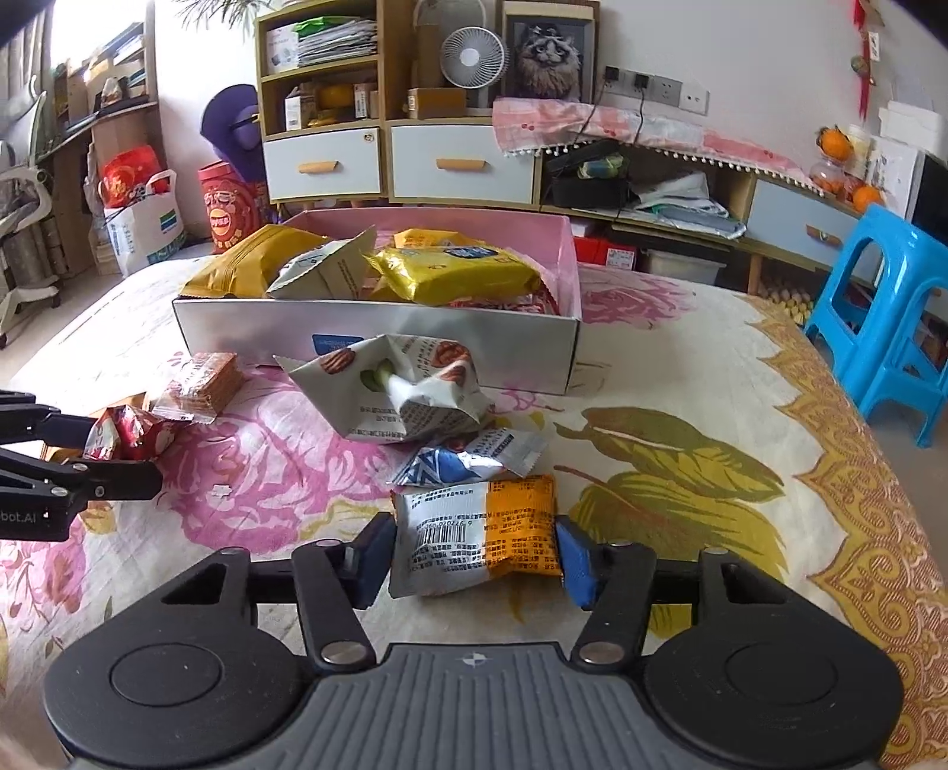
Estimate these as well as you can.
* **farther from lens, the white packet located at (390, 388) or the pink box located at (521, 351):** the pink box
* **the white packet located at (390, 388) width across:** 4.3 centimetres
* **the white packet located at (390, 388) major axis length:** 6.7 centimetres
